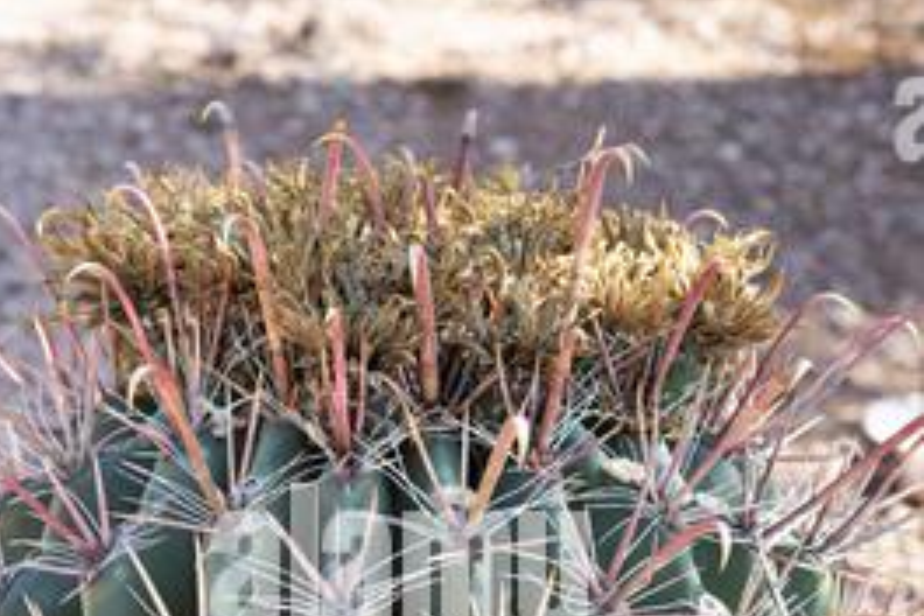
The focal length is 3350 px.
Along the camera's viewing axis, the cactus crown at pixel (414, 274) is 1.21 m out.
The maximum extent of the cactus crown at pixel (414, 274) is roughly 0.28 m.
